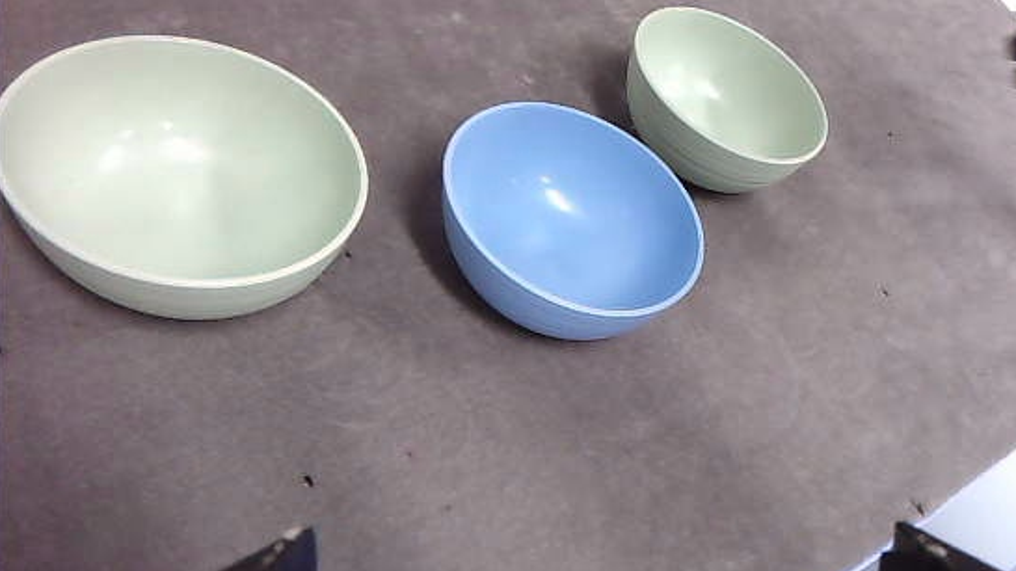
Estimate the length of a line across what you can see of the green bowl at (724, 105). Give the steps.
Physical size ≈ 13.4 cm
Edge pixels: (641, 23), (790, 172)
Size in pixels = √((790 - 641)² + (172 - 23)²) = 211 px
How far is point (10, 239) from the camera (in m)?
0.356
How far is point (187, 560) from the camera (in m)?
0.312
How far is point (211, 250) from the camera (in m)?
0.381
